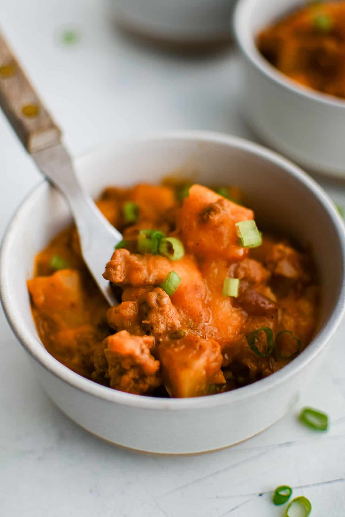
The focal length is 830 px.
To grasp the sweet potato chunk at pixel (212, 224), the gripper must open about 3.2 cm.
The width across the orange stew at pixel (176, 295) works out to 10.5 cm.
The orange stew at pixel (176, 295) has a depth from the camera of 29.7 cm.
